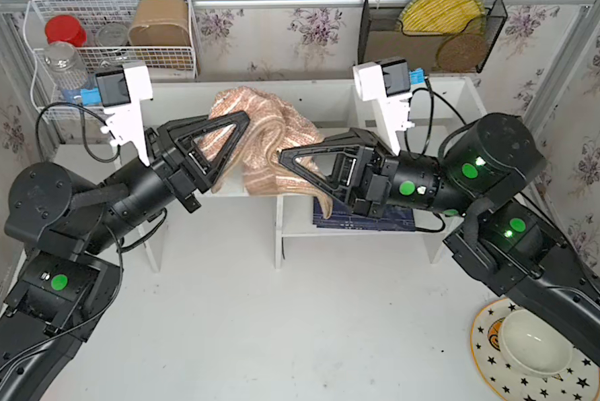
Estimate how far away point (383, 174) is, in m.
0.45
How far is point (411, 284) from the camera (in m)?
0.97
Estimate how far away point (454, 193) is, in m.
0.49
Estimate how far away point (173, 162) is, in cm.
44.9
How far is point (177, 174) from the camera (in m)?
0.45
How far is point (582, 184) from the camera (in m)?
1.08
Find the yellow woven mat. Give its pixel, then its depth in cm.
(434, 13), 96.7 cm
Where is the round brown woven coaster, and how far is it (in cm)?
(459, 52), 99.1 cm
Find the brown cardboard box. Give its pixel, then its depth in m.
(165, 21), 0.884 m
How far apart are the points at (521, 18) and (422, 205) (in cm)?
75.8
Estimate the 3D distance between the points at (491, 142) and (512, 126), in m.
0.03
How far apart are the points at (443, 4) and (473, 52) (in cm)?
11.8
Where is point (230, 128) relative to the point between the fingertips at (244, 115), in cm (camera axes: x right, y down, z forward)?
-1.4, 1.4, -0.7
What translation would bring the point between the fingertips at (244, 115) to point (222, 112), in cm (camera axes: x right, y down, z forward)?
-2.1, -0.1, -1.0
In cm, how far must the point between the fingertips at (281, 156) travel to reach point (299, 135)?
2.7
